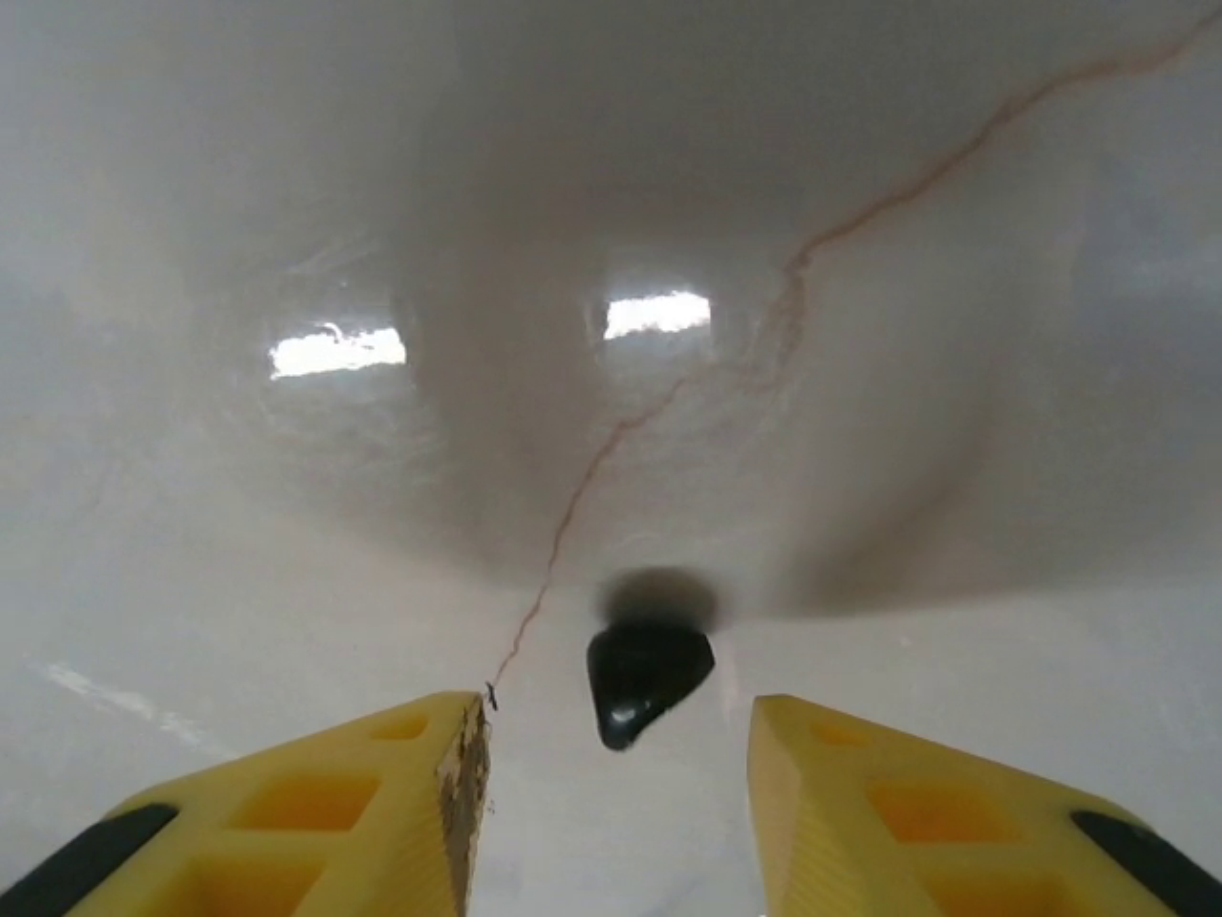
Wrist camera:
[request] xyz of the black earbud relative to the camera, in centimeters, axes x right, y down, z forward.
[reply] 0.5, 2.7, 9.4
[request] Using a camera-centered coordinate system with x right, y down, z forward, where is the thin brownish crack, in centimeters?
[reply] 1.7, -1.3, 6.6
